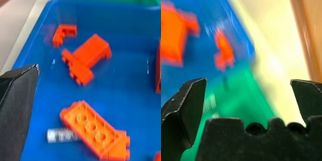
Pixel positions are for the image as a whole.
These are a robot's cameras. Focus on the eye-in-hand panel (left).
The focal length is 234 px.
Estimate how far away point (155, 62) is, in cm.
32.6
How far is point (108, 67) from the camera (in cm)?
32.1
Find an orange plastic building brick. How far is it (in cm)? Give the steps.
Pixel: (96, 130)
Edges: (85, 144), (107, 122)
Apparent size = √((107 − 85)² + (144 − 122)²) = 31 px
Physical size ≈ 3.0 cm
Distance = focal length × physical size ÷ apparent size = 234 × 3.0 ÷ 31 = 22.6 cm
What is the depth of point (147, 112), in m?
0.27
